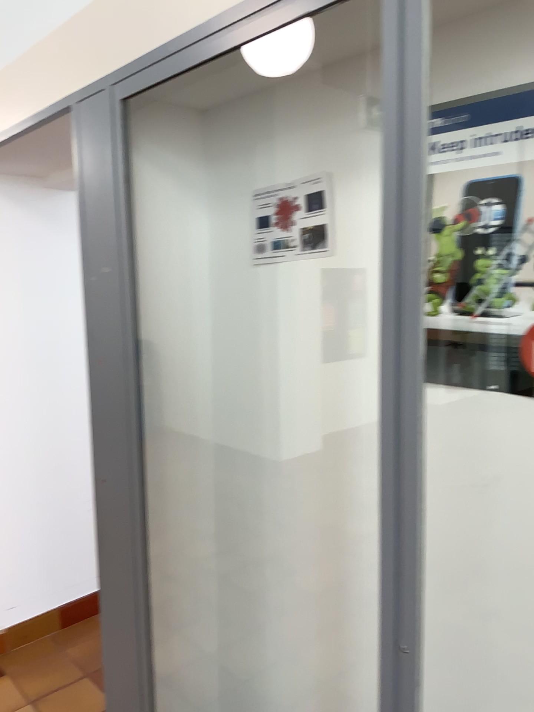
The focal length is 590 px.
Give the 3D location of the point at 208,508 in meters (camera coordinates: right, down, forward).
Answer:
(-0.19, 0.52, 1.92)

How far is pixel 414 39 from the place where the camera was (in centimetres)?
86

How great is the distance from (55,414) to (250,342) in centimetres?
144

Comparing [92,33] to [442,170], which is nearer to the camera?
[442,170]

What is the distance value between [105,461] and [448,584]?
0.96 meters

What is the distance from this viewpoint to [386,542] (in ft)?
3.21

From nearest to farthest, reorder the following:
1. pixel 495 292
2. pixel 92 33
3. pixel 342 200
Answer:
1. pixel 495 292
2. pixel 342 200
3. pixel 92 33

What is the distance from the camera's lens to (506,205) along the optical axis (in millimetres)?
1177

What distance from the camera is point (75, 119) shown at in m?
1.70

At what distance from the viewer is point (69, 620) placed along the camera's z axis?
290 cm

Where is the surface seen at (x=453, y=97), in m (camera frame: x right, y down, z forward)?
(0.39, -0.53, 1.24)

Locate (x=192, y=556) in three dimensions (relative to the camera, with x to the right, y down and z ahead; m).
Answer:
(-0.24, 0.67, 1.89)

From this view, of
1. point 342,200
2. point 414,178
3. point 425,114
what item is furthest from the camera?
point 342,200

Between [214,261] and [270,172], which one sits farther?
[214,261]

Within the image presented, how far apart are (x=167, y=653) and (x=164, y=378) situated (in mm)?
819

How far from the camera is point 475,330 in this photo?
124cm

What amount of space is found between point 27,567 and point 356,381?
6.79 ft

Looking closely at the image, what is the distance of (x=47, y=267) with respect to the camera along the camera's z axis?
2.72 meters

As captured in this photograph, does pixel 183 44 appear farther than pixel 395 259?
Yes

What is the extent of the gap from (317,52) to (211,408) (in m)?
1.07

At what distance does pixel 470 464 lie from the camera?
128 centimetres

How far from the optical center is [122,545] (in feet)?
5.58

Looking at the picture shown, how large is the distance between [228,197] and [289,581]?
1167 mm
